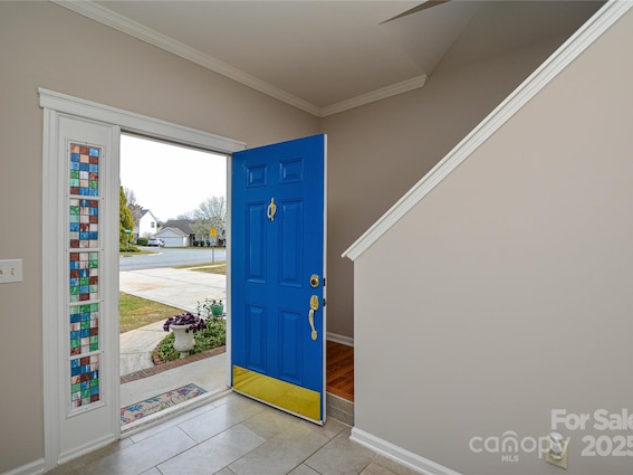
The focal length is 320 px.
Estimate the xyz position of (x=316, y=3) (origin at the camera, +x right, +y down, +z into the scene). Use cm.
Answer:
(0, -145, 196)

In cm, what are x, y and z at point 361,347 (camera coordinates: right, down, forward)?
(28, 70, 203)

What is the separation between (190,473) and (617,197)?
2.44 metres

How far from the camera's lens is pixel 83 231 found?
1.87 meters

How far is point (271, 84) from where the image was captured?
9.65ft

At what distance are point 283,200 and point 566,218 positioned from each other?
166 centimetres

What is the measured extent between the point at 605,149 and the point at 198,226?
5645 mm

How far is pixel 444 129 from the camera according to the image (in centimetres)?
281

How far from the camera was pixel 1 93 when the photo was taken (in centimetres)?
159

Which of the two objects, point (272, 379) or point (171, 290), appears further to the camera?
point (171, 290)

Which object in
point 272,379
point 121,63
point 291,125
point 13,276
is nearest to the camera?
point 13,276

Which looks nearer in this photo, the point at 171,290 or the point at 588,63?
the point at 588,63

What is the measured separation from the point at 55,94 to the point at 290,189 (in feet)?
4.82

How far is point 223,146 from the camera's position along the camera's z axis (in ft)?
8.48

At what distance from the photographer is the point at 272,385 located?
2426mm

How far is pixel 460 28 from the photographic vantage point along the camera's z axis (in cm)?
247

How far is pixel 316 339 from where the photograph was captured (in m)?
2.20

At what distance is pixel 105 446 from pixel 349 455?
4.96 ft

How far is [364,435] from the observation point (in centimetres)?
200

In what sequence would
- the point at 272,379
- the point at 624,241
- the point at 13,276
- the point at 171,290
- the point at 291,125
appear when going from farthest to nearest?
the point at 171,290
the point at 291,125
the point at 272,379
the point at 13,276
the point at 624,241

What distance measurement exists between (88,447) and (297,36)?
3.00 meters

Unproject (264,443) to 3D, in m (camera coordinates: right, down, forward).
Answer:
(-0.34, 1.31, 2.00)
